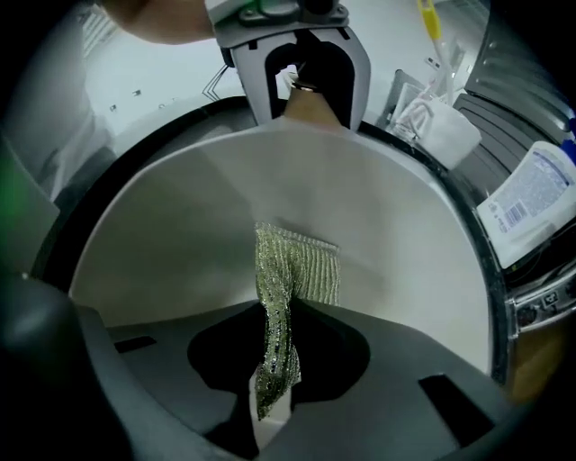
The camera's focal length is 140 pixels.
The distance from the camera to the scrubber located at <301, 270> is eleven centimetres.
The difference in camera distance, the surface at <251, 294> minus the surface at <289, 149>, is three centimetres.
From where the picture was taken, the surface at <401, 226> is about eleven centimetres away.
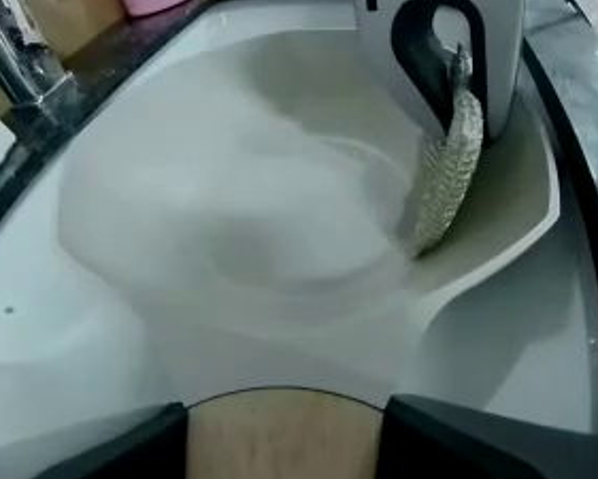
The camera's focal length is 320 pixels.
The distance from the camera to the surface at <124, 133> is twenty-one centimetres.
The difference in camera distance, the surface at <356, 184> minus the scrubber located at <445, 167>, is ten centimetres.
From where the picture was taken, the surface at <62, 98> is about twenty-one centimetres away.
